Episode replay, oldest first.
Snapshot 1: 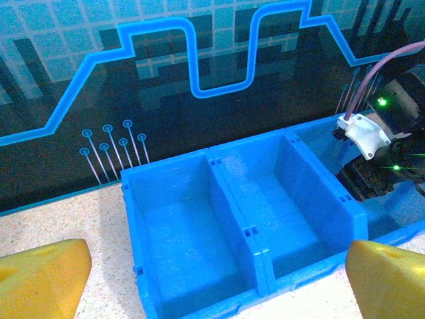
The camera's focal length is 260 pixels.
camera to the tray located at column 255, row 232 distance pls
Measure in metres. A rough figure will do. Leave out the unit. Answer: 0.34
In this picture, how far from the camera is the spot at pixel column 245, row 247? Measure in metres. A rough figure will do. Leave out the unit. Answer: 0.35
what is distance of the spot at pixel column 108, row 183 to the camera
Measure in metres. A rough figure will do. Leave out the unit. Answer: 0.56
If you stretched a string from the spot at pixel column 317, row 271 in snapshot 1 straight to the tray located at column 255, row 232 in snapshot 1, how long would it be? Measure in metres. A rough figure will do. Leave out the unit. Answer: 0.11
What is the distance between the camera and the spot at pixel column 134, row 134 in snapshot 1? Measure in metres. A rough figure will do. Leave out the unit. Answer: 0.51
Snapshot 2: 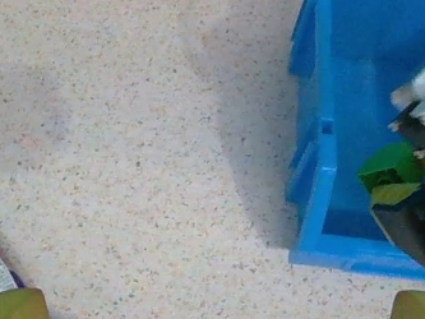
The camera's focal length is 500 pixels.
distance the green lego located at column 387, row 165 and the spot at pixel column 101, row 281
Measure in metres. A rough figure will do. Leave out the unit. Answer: 0.22
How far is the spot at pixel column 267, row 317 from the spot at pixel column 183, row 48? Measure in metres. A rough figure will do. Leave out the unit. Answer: 0.26
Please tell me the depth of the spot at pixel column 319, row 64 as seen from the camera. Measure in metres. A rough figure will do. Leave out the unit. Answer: 0.35
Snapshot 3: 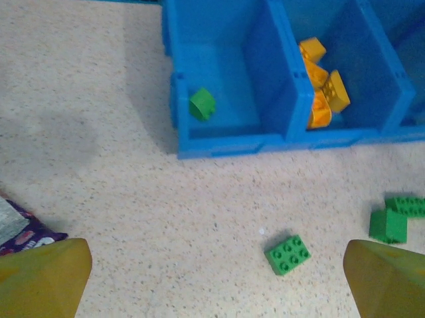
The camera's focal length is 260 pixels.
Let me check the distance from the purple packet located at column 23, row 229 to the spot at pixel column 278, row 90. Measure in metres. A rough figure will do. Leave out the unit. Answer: 0.35
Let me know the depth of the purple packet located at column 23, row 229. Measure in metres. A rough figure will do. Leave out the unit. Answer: 0.28
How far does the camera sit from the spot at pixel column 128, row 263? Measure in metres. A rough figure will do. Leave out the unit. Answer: 0.31
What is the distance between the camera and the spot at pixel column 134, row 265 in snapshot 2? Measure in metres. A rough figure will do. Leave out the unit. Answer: 0.38
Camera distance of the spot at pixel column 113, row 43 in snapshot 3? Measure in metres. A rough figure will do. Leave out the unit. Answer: 0.42
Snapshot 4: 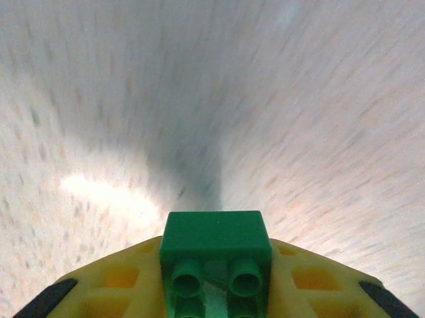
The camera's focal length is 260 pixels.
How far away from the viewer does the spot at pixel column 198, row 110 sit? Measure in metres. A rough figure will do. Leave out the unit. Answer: 0.12
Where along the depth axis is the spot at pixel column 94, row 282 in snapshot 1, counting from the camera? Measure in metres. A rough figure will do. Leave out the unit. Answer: 0.41
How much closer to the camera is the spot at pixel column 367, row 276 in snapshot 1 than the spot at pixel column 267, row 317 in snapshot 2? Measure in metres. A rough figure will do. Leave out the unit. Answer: 0.30
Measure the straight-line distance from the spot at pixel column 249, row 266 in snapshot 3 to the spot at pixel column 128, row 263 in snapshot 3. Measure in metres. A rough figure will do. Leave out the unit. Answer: 0.15
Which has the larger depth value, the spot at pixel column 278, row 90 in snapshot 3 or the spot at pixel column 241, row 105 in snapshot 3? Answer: spot at pixel column 241, row 105 in snapshot 3
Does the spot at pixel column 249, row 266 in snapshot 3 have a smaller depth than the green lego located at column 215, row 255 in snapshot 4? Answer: no
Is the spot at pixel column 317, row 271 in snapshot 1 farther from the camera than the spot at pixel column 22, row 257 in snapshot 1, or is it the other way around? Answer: spot at pixel column 317, row 271 in snapshot 1
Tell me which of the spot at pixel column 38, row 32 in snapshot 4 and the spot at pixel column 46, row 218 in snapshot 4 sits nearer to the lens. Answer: spot at pixel column 38, row 32 in snapshot 4
